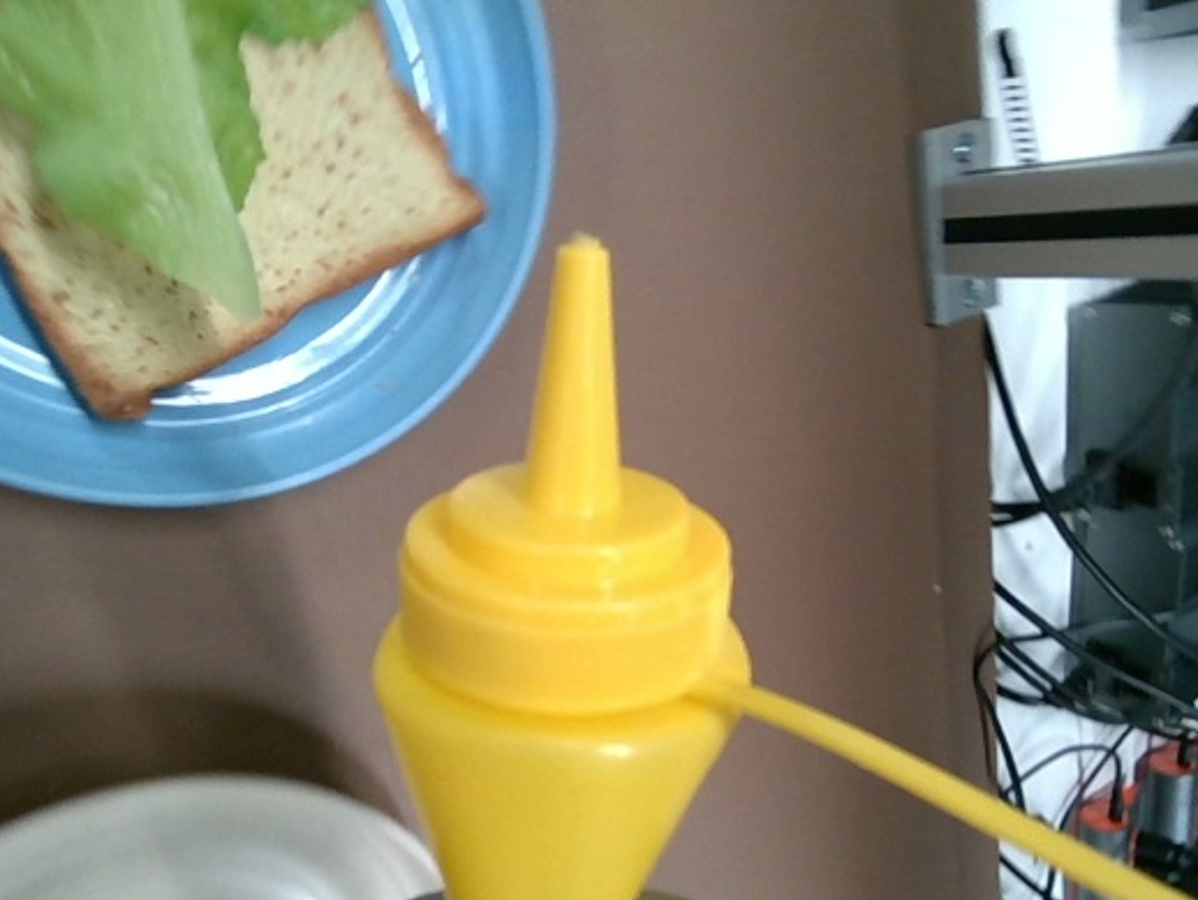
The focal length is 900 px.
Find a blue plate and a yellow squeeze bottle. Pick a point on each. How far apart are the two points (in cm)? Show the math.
Blue plate: pixel (368, 362), depth ≈ 25.6 cm
Yellow squeeze bottle: pixel (542, 655), depth ≈ 8.5 cm
Offset across the image ≈ 9.0 cm
Depth offset = 25.6 - 8.5 = 17.1 cm
Straight-line distance = √(offset across the image² + depth offset²) = √(9.0² + 17.1²) = 19.3 cm
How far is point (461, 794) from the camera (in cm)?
9.0
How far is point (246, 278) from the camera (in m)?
0.186
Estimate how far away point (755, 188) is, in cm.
32.9
